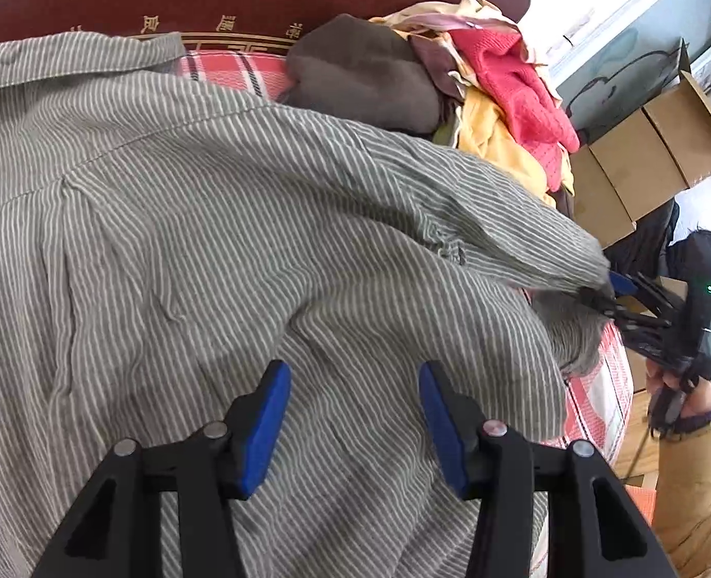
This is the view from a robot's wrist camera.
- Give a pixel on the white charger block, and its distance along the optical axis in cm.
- no white charger block visible
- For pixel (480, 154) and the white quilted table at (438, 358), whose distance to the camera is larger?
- white quilted table not found
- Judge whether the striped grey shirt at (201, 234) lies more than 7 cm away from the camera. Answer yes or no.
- yes
